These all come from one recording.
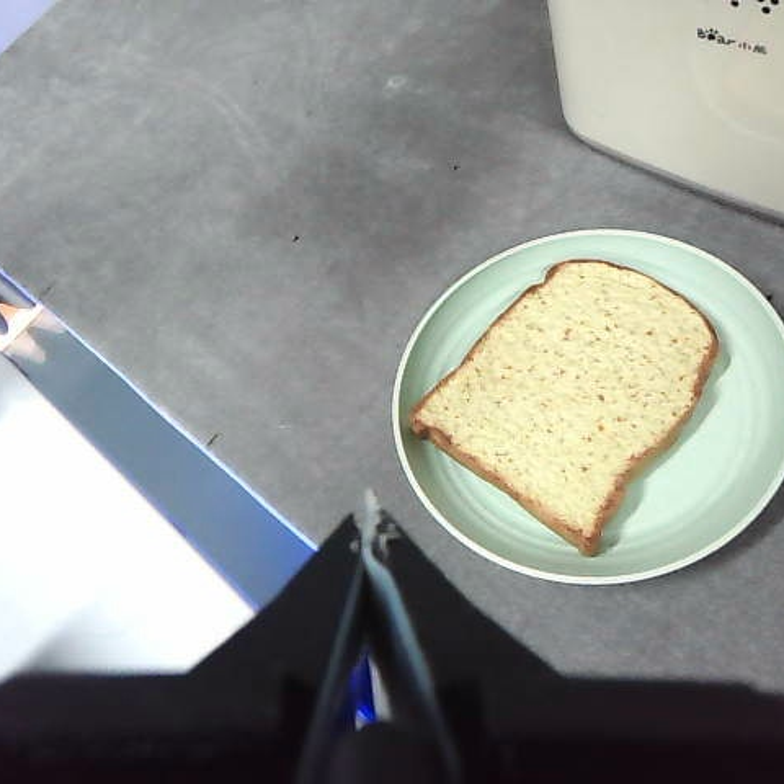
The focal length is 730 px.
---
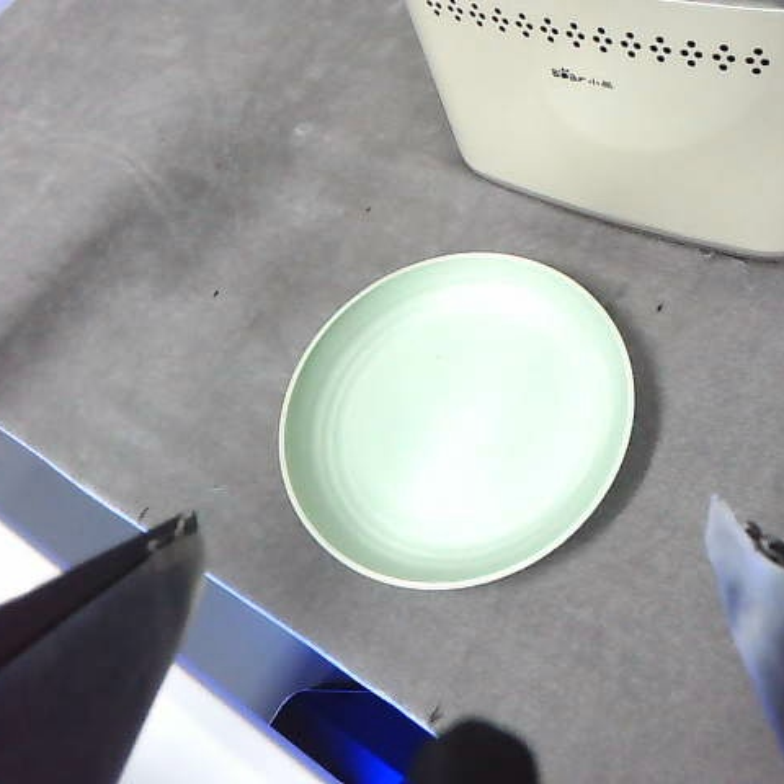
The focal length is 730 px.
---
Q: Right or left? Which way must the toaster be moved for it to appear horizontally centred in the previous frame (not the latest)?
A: Left.
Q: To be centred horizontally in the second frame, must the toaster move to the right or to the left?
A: Left.
